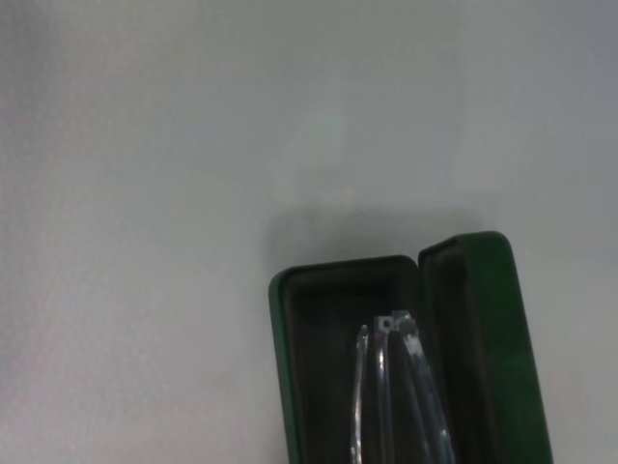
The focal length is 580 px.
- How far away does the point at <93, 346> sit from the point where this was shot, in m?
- around 0.223 metres
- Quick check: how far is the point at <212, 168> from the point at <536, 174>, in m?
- around 0.168 metres
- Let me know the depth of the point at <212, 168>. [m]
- around 0.248 metres
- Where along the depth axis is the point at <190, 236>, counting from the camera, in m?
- around 0.241 metres
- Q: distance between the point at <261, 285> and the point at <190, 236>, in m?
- around 0.036 metres
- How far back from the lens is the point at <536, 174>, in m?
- around 0.305 metres
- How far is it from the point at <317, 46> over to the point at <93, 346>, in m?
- around 0.162 metres
